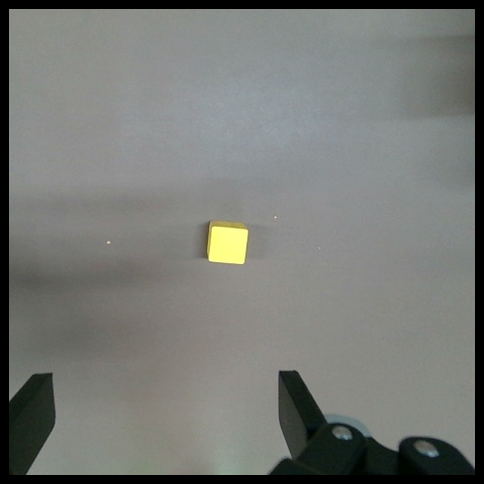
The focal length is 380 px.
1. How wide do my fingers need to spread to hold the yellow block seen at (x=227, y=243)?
The estimated width of the yellow block seen at (x=227, y=243) is 0.053 meters.
